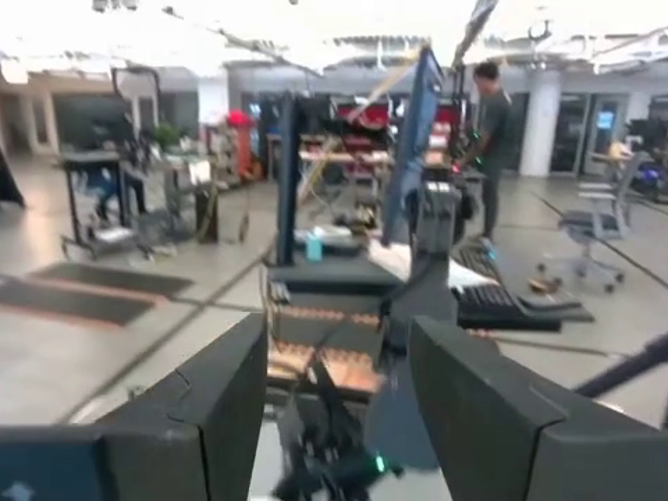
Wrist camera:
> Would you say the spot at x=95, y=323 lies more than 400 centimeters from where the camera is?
no
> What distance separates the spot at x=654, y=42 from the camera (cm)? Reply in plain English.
The range from the camera to the spot at x=654, y=42 is 443.5 centimeters.
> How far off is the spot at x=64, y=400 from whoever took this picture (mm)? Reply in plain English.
In camera coordinates, the spot at x=64, y=400 has a depth of 2036 millimeters.
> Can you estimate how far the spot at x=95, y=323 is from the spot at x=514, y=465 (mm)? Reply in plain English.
The straight-line distance between the spot at x=514, y=465 and the spot at x=95, y=323 is 3130 millimeters.
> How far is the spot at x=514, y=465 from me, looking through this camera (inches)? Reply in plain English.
The z-distance from the camera to the spot at x=514, y=465 is 2.6 inches.
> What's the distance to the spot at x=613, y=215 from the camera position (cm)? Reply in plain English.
The spot at x=613, y=215 has a depth from the camera of 392.4 centimeters.
